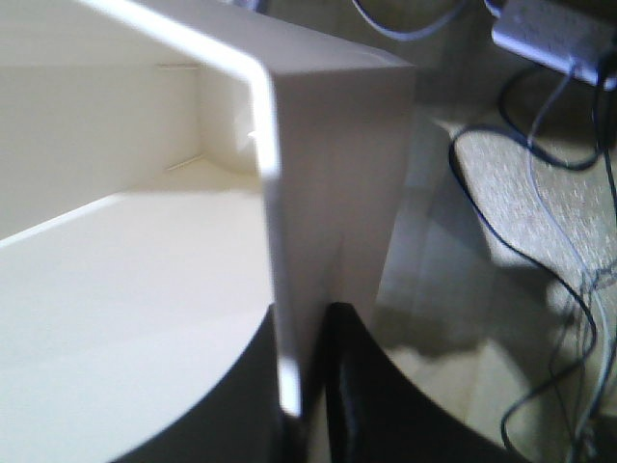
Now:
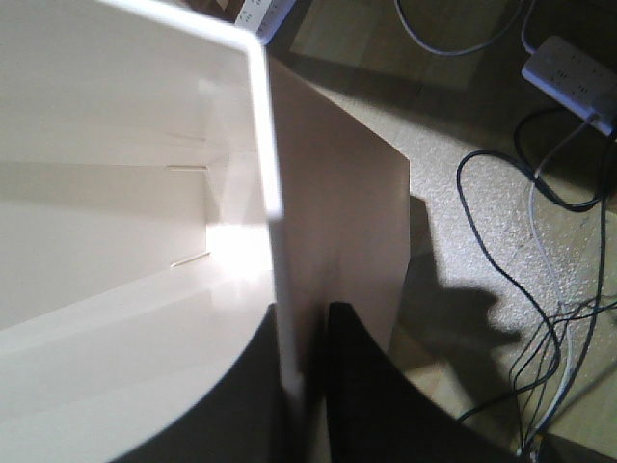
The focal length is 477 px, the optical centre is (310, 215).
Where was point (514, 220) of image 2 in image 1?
[517, 193]
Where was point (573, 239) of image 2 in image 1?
[582, 201]
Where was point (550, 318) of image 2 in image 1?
[577, 290]
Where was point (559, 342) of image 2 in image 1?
[591, 314]
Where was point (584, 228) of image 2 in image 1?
[592, 186]
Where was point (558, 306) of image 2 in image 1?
[582, 274]
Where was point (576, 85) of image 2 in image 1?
[552, 39]
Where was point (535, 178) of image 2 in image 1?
[529, 145]
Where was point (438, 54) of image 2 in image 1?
[402, 38]
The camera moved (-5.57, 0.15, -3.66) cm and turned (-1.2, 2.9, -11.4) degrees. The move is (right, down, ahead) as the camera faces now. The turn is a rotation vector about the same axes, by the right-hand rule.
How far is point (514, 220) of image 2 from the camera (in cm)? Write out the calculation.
In image 1: (517, 193)
Lens distortion: small
Without the rotation = (517, 193) rotated by (1.2, -2.9, 11.4) degrees = (490, 222)
Disparity in x = 490 - 514 = -24 px
Pixels from centre = 490 - 310 = 180 px
Depth = (focal length · move right - pixels from centre · move ahead) / disparity = (477 · (-5.57) - 180 · (-3.66)) / (-24) = (-2656.89 - (-658.8)) / (-24) = -1998.09 / (-24) = 83.3 cm
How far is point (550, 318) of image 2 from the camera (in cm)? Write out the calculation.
In image 1: (577, 290)
Lens distortion: small
Without the rotation = (577, 290) rotated by (1.2, -2.9, 11.4) degrees = (527, 325)
Disparity in x = 527 - 550 = -23 px
Pixels from centre = 527 - 310 = 217 px
Depth = (focal length · move right - pixels from centre · move ahead) / disparity = (477 · (-5.57) - 217 · (-3.66)) / (-23) = (-2656.89 - (-794.22)) / (-23) = -1862.67 / (-23) = 81.0 cm
